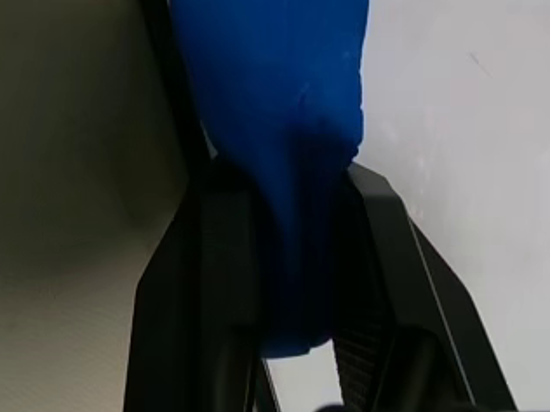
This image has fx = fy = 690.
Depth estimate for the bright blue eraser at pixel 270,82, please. 0.116 metres
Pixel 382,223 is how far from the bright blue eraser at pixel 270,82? 0.031 metres
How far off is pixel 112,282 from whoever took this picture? 0.152 metres
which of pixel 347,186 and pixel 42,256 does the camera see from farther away Pixel 42,256
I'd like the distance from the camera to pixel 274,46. 0.116 metres
